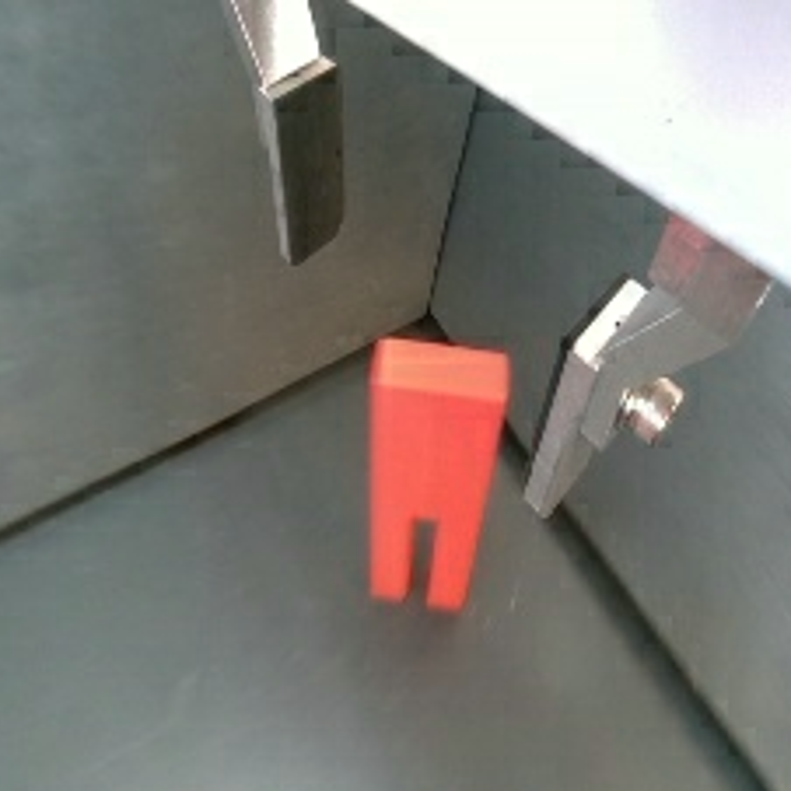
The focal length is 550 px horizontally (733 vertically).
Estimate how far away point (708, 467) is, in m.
0.220
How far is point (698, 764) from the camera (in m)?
0.209
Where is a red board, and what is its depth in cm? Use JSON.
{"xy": [435, 411], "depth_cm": 16.7}
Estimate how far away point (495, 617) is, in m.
0.237
